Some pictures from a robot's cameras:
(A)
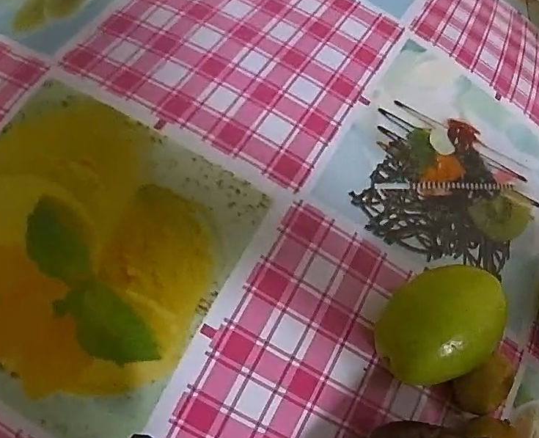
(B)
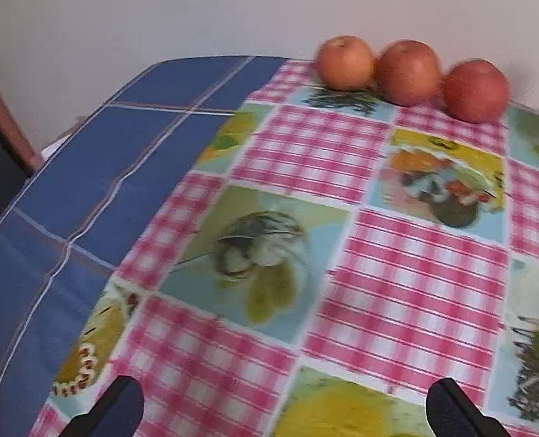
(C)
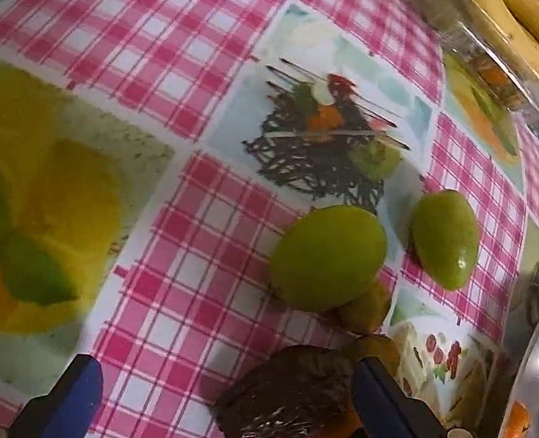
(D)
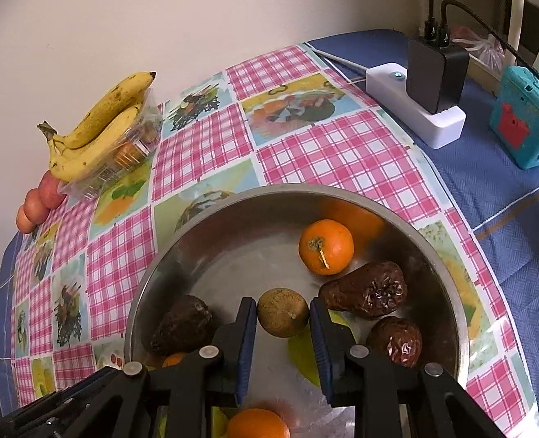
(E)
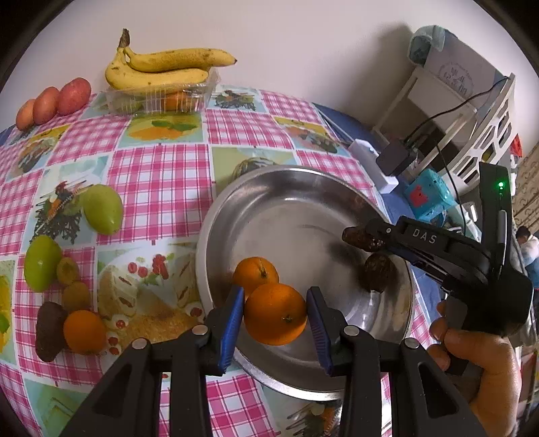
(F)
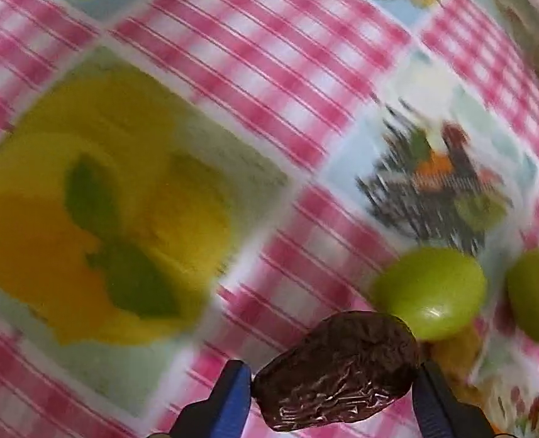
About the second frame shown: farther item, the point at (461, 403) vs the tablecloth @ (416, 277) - the tablecloth @ (416, 277)
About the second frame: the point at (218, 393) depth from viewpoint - 19.4 cm
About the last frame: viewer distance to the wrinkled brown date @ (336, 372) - 11.0 cm
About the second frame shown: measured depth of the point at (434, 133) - 31.4 cm
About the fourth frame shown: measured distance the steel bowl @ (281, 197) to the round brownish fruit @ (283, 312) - 8.9 cm
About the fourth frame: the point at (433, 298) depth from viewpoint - 11.9 cm
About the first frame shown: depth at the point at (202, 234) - 16.3 cm
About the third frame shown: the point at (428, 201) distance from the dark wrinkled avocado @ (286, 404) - 12.8 cm
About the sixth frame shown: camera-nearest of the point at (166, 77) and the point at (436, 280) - the point at (436, 280)
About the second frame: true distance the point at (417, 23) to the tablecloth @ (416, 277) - 33.1 cm
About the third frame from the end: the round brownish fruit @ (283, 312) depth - 11.2 cm
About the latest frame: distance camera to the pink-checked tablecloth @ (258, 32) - 18.2 cm
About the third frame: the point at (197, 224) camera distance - 15.3 cm
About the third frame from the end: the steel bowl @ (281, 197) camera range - 17.8 cm
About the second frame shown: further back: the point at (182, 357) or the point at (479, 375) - the point at (182, 357)
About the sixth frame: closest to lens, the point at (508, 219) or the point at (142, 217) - the point at (142, 217)
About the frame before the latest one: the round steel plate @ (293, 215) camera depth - 22.9 cm
